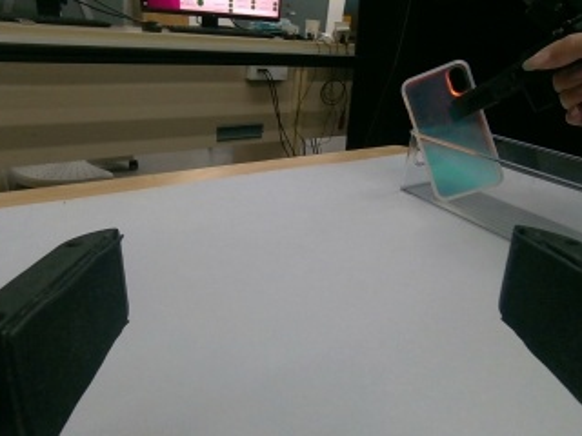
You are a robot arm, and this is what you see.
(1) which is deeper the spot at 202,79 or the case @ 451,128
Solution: The spot at 202,79
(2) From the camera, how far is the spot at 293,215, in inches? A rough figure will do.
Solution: 16 inches
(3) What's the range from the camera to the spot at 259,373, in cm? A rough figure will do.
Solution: 21 centimeters
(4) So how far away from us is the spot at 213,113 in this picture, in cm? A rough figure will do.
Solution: 152 centimeters
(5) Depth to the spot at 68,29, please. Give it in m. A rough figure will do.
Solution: 1.15 meters
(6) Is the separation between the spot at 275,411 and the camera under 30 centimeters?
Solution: Yes
